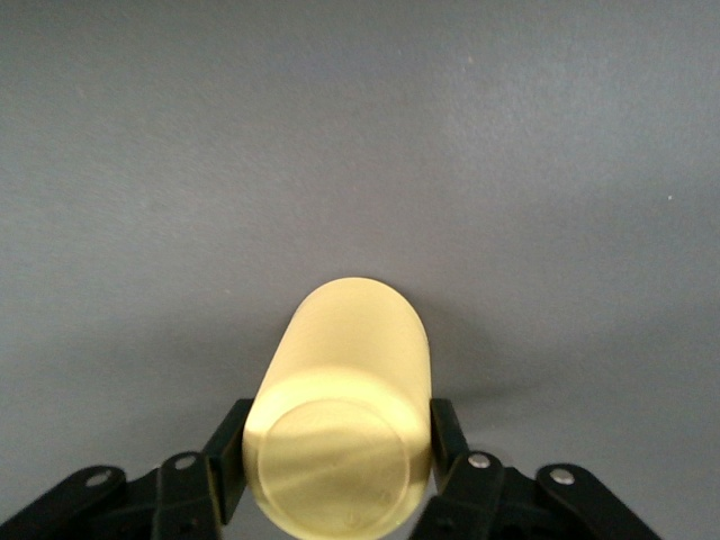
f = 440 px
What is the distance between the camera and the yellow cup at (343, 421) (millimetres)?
124 mm, roughly.

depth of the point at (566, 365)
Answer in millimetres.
Close to 208 mm.

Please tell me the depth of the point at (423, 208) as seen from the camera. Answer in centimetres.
Approximately 19.9 cm.

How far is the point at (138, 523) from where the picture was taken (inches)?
Maybe 4.1 in.

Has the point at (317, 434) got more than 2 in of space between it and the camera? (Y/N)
Y

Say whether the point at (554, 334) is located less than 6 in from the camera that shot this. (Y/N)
N

